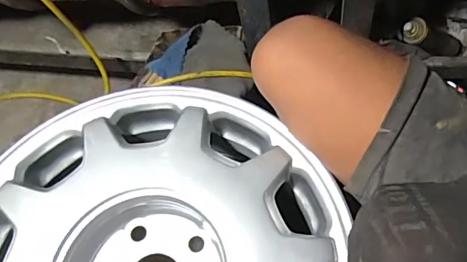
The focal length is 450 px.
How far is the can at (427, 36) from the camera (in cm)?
90.4
